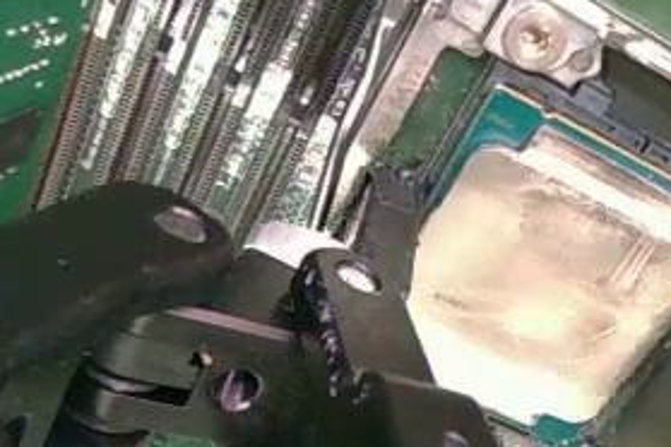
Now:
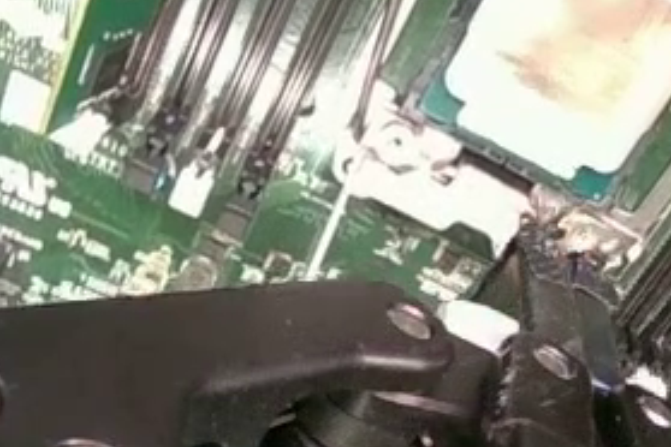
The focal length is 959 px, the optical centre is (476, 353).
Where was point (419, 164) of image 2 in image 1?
hidden
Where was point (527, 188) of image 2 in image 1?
hidden
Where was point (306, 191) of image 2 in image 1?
hidden
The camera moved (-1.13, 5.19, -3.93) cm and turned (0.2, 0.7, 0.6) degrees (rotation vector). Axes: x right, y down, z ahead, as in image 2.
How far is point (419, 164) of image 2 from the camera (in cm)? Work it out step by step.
Match in image 1: hidden, so can't triangulate
Estimated depth ~ 20.7 cm
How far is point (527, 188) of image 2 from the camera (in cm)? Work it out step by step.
Match in image 1: hidden, so can't triangulate
Estimated depth ~ 21.3 cm
